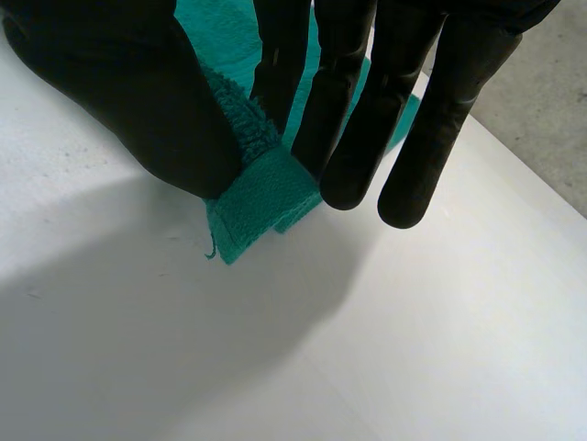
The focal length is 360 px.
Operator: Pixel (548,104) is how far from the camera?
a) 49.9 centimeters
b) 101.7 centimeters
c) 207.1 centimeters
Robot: a)
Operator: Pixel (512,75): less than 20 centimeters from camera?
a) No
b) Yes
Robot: a)
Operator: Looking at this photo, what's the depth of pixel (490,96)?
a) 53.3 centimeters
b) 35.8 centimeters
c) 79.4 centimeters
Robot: a)
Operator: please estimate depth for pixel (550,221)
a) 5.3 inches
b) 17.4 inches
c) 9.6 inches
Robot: b)
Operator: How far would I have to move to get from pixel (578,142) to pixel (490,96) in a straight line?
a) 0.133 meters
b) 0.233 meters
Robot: a)
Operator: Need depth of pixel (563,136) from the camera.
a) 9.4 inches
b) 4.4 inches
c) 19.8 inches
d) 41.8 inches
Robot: c)
